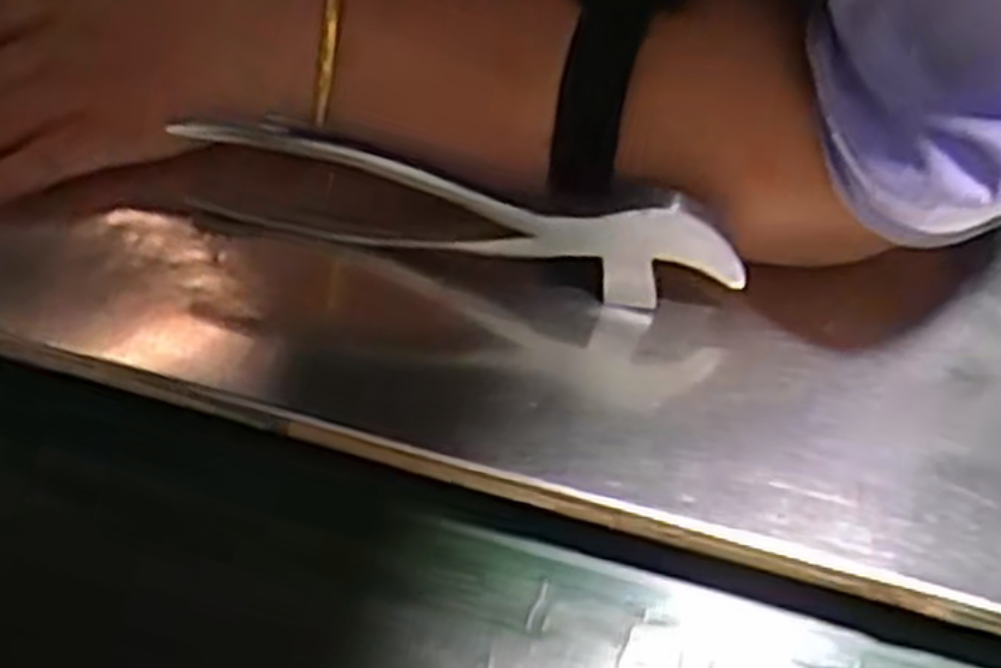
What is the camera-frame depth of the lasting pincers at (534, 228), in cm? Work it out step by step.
Opposite edges: (180, 137), (723, 235)
Physical size across the line of sight ≈ 19.2 cm
Apparent size = sqrt((723 - 180)^2 + (235 - 137)^2) = 552 px
Focal length ≈ 1090 px
Depth = focal length * physical size / apparent size = 1090 * 19.2 / 552 = 37.9 cm
